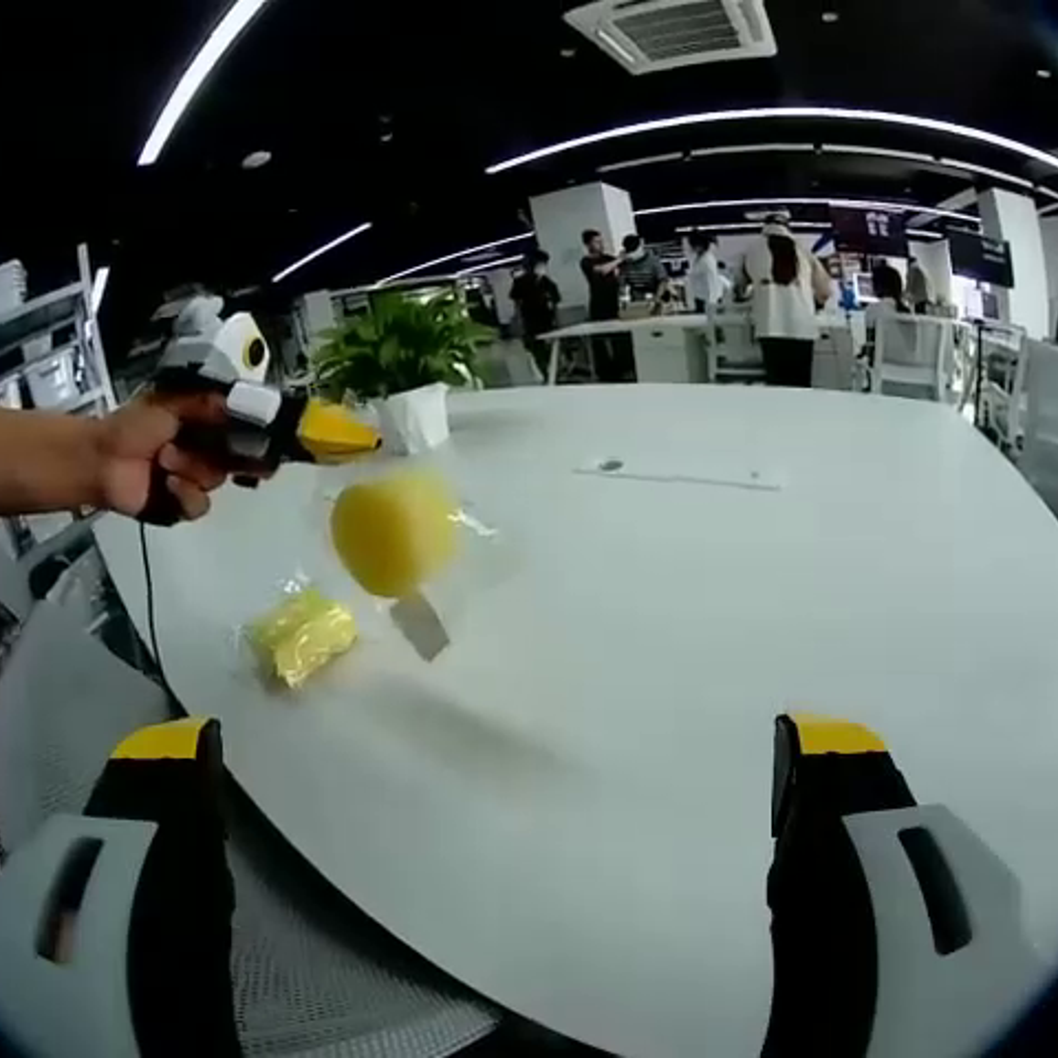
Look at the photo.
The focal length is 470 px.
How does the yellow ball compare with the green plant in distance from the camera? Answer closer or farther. closer
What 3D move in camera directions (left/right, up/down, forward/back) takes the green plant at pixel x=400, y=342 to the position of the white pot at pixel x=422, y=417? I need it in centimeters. 3.1 cm right, 12.7 cm down, 9.4 cm forward
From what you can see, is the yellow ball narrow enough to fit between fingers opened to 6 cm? no
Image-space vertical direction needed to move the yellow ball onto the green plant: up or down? up
